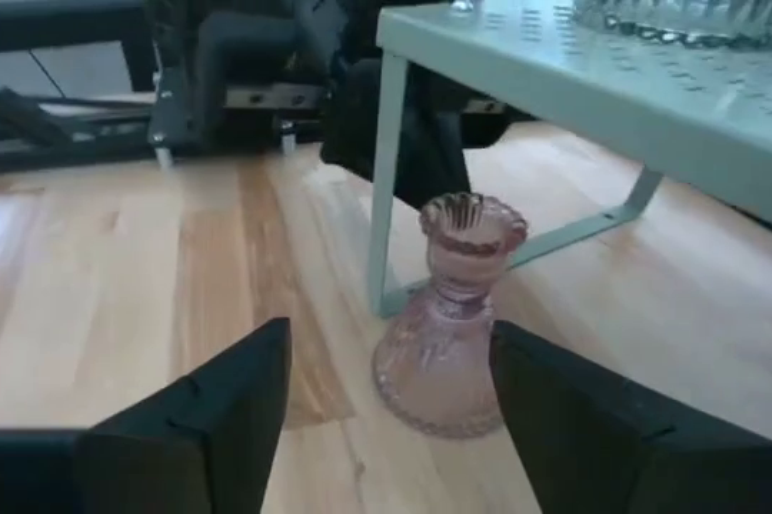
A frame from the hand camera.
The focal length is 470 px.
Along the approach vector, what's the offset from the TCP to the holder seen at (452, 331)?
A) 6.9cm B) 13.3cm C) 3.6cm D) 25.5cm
A
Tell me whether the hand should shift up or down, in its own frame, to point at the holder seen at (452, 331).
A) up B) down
B
